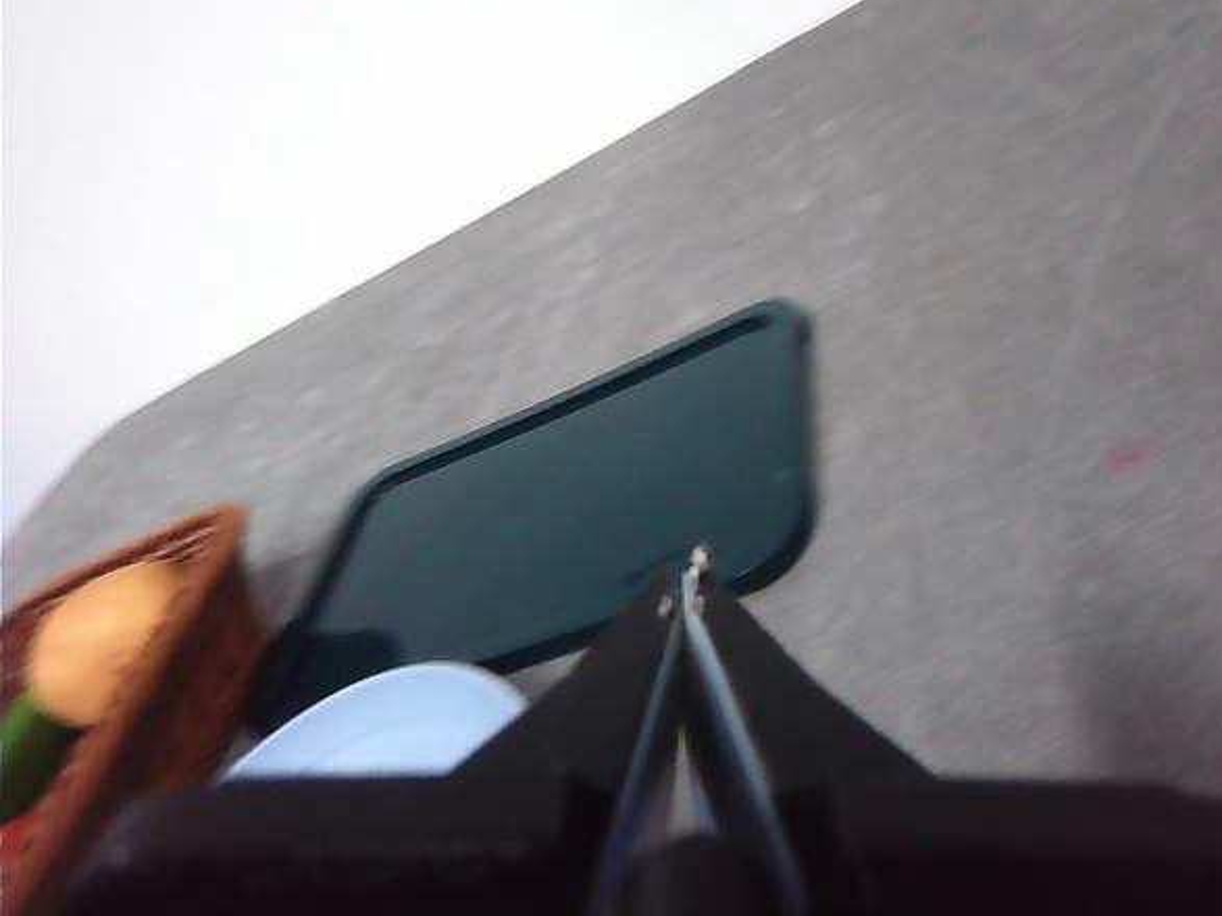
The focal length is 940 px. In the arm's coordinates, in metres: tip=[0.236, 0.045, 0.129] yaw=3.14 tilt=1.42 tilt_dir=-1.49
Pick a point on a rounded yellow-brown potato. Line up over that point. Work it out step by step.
Rounded yellow-brown potato: pixel (94, 633)
Spot straight below the gripper: below the picture
Gap right in the picture ≈ -0.316 m
Gap up in the picture ≈ 0.204 m
Picture right, in the arm's axes = (cos(yaw), sin(yaw)) = (cos(3.14), sin(3.14)) = (-1.000, 0.002)
Picture up, in the arm's axes = (-sin(yaw), cos(yaw)) = (-0.002, -1.000)
Move = gap right · picture right + gap up · picture up = -0.316 · (-1.000, 0.002) + 0.204 · (-0.002, -1.000) = (0.316, -0.205) m
New position = tip + move = (0.236, 0.045) + (0.316, -0.205) = (0.552, -0.160) m
Distance to move = √(0.316² + (-0.205)²) = 0.377 m
Lined up to begin with (within 0.02 m)? 0.377 ≥ 0.02, so no
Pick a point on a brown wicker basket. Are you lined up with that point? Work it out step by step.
Brown wicker basket: pixel (163, 733)
Spot straight below the gripper: below the picture
Gap right in the picture ≈ -0.281 m
Gap up in the picture ≈ 0.162 m
Picture right, in the arm's axes = (cos(yaw), sin(yaw)) = (cos(3.14), sin(3.14)) = (-1.000, 0.002)
Picture up, in the arm's axes = (-sin(yaw), cos(yaw)) = (-0.002, -1.000)
Move = gap right · picture right + gap up · picture up = -0.281 · (-1.000, 0.002) + 0.162 · (-0.002, -1.000) = (0.281, -0.163) m
New position = tip + move = (0.236, 0.045) + (0.281, -0.163) = (0.517, -0.118) m
Distance to move = √(0.281² + (-0.163)²) = 0.325 m
Lined up (within 0.02 m)? 0.325 ≥ 0.02, so no
